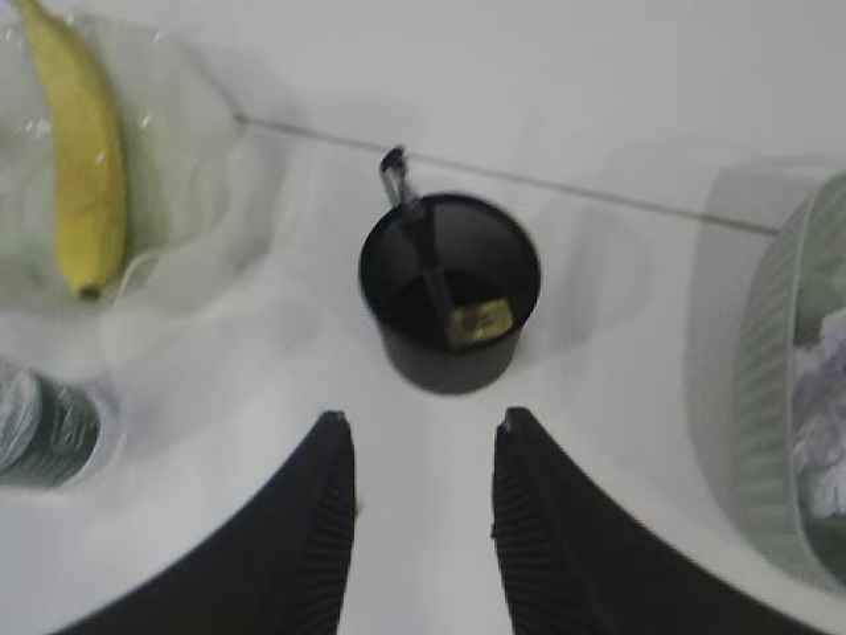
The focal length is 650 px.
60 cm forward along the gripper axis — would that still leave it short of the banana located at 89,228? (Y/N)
N.
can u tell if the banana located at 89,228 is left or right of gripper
left
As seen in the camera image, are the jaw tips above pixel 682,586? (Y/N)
Y.
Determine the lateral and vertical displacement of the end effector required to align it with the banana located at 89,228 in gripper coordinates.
18.7 cm left, 5.0 cm down.
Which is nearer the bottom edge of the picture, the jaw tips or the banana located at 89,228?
The jaw tips.
